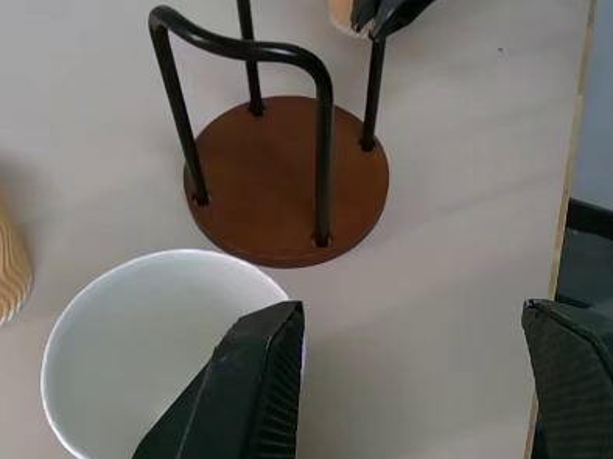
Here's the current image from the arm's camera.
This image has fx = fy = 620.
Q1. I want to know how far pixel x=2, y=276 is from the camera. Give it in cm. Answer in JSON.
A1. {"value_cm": 26.2}

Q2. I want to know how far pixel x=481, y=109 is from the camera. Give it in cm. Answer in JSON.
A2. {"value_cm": 36.5}

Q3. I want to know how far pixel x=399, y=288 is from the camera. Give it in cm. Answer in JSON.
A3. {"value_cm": 29.2}

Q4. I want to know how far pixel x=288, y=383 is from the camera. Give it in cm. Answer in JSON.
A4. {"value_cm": 8.2}

